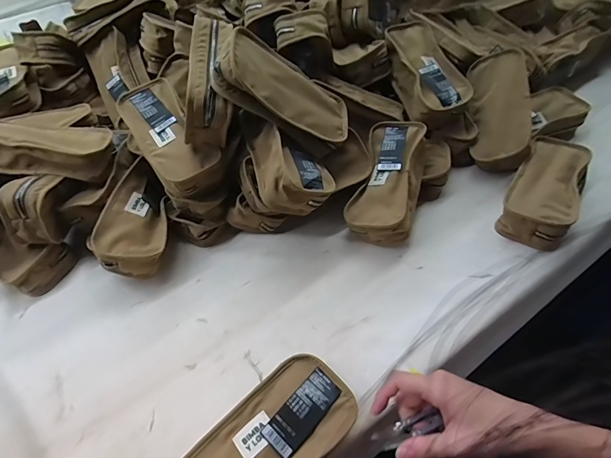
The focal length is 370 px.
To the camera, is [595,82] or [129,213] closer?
[129,213]

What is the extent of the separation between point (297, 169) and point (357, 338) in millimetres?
224

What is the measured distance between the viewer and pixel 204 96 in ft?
1.451

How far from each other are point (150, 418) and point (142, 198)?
293 mm

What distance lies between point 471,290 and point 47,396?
1.792ft

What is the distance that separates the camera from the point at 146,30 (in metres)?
0.678

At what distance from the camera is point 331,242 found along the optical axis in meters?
0.554

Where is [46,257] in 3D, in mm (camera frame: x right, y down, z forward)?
(-369, 41, 524)

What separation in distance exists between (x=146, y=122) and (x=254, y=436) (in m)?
0.440

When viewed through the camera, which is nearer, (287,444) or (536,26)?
(287,444)

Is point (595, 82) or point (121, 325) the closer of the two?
point (121, 325)

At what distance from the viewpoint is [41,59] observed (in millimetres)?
690

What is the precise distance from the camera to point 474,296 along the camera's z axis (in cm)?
48.2

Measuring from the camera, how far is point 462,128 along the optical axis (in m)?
0.622

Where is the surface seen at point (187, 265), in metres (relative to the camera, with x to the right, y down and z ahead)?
(-0.178, 0.056, 0.555)

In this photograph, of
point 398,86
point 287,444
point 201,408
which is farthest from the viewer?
point 398,86

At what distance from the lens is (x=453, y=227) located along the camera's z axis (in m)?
0.550

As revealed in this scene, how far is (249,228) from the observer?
56.3cm

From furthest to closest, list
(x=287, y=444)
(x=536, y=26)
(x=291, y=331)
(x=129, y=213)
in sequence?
1. (x=536, y=26)
2. (x=129, y=213)
3. (x=291, y=331)
4. (x=287, y=444)

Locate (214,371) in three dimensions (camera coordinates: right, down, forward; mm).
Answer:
(-111, 174, 448)

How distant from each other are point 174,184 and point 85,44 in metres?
0.450

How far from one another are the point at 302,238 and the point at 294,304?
4.80 inches

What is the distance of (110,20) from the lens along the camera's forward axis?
70.4cm
